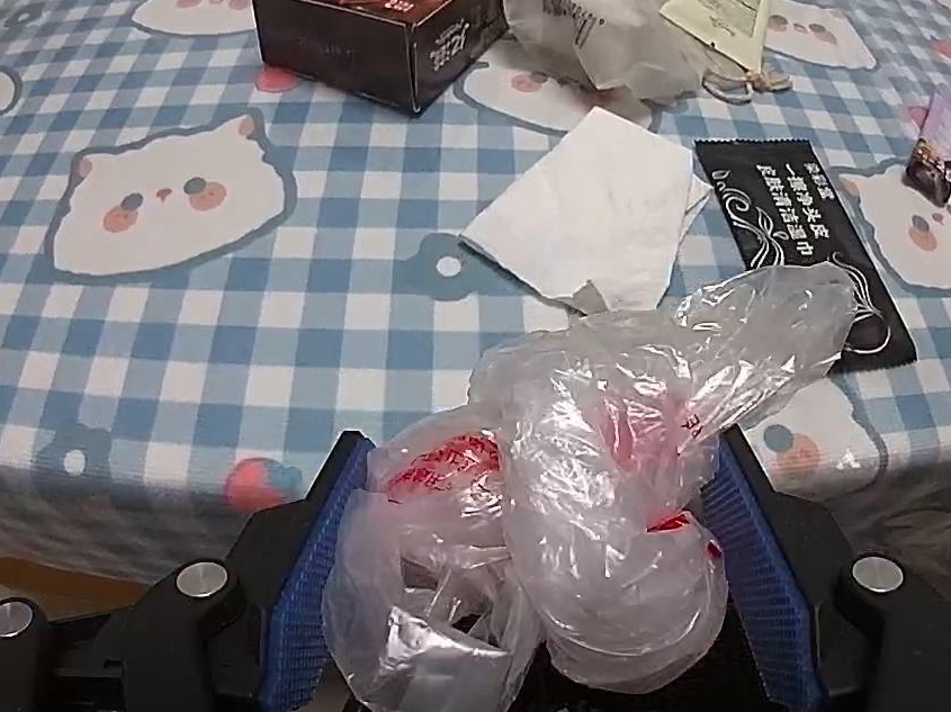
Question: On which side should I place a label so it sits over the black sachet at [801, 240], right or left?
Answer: right

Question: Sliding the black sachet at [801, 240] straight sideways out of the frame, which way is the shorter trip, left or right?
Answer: right

